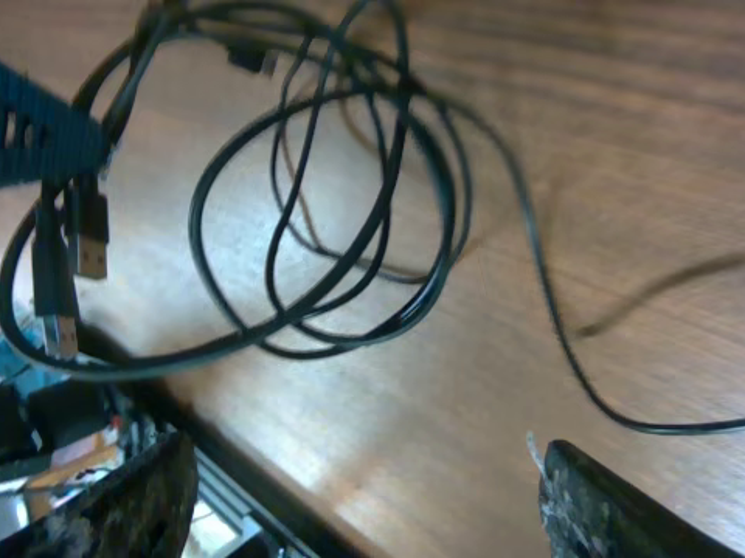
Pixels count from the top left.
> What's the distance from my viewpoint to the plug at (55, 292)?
15.5 cm
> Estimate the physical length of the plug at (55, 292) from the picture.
4.8 cm
